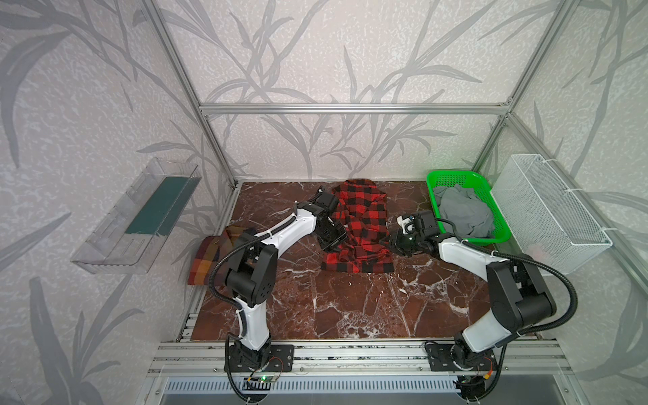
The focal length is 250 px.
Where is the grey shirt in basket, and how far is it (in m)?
(463, 211), 1.064 m
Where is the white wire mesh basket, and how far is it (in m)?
(562, 238), 0.623 m
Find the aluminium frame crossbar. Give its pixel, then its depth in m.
(207, 110), 0.960 m
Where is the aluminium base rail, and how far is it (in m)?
(300, 359), 0.771 m
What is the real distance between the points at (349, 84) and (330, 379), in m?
0.980
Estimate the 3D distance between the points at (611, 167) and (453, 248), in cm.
45.2
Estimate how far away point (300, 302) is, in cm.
87.0
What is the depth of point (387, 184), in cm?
124.2
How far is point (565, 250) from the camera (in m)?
0.622
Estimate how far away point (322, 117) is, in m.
1.030
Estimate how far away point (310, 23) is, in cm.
77.4
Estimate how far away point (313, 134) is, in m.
1.092
